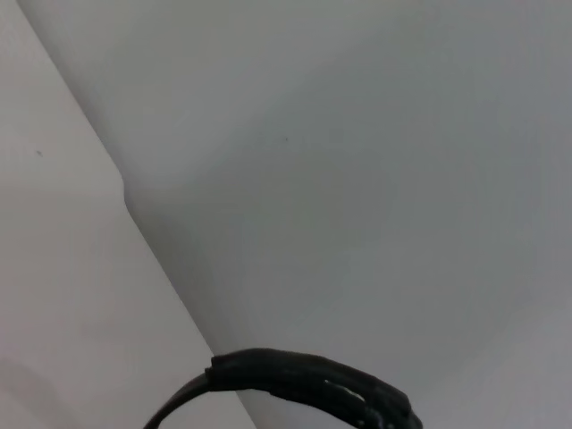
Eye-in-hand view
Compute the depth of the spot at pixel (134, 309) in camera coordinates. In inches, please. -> Close to 16.4 in.
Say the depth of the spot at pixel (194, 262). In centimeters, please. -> Its depth is about 51.6 cm.
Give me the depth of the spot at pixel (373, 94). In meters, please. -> Depth: 0.470 m.
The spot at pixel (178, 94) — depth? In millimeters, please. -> Around 555 mm.
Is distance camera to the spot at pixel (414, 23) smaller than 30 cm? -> no
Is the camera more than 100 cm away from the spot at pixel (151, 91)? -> no
